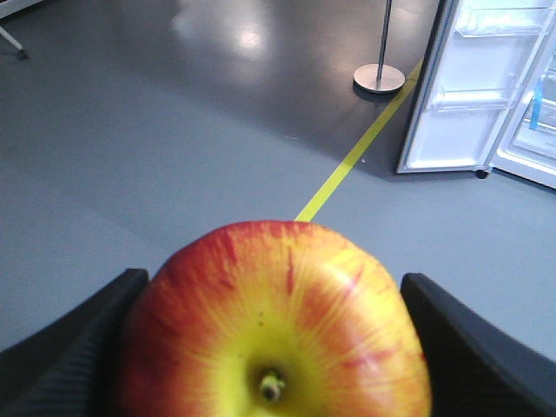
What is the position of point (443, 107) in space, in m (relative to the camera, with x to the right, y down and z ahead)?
(0.585, -0.306, 1.507)

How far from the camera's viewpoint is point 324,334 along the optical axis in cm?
8.7

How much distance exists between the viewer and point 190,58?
8.417 feet

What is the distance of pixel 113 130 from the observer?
2.066m

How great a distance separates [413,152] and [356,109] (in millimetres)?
584

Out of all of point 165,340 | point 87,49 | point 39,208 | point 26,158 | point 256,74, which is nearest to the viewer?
point 165,340

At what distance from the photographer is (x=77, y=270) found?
150.5cm

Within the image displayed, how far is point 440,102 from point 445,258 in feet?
1.797

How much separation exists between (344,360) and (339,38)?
9.376 ft

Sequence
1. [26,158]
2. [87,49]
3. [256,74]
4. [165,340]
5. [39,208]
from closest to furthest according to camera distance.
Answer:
[165,340], [39,208], [26,158], [256,74], [87,49]

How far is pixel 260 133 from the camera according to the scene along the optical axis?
80.63 inches

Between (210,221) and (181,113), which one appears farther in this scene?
(181,113)

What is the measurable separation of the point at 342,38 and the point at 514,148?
1.357 m

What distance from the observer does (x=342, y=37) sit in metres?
2.735

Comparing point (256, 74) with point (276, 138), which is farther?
point (256, 74)

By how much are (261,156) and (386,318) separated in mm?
1848

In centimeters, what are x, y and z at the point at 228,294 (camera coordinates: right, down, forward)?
(-1.0, 2.1, 8.9)

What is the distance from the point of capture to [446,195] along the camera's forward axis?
5.712 feet

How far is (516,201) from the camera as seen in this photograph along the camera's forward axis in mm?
1715

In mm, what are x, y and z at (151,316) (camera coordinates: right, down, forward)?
(-26, 25, 90)

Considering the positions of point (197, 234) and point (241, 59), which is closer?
point (197, 234)

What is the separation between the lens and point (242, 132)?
2055 mm

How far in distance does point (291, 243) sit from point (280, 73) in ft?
8.019
